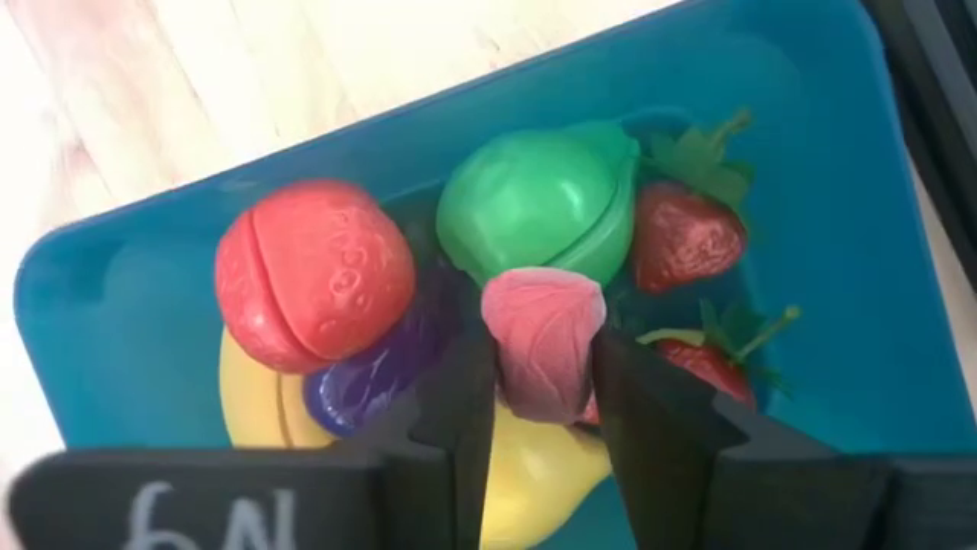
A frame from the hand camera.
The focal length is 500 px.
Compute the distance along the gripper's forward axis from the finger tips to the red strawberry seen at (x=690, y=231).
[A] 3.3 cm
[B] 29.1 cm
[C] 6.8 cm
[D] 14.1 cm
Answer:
A
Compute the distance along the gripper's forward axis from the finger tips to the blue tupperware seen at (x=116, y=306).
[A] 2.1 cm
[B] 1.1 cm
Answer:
A
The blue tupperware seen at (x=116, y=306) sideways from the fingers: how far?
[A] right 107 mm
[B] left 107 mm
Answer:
B
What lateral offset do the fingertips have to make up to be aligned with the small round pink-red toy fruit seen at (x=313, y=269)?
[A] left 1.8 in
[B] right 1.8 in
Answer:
A
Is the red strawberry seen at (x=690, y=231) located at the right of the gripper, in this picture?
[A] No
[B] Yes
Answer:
B
